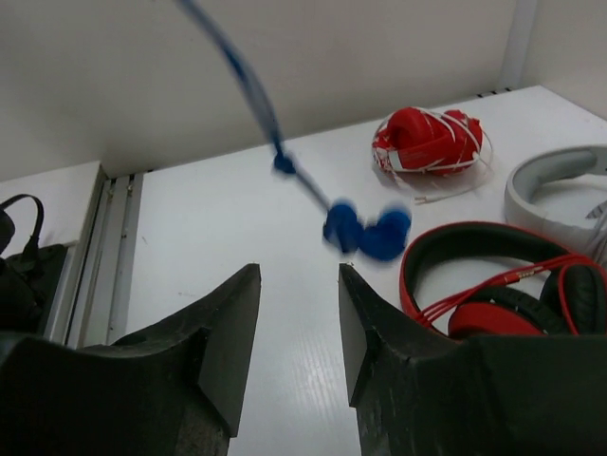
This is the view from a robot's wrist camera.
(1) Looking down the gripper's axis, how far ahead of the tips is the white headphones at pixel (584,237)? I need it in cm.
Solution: Approximately 12.1 cm.
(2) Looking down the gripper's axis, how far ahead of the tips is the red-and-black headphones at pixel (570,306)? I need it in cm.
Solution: Approximately 4.0 cm.
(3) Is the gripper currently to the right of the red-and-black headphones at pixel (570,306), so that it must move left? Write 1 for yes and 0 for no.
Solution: 0
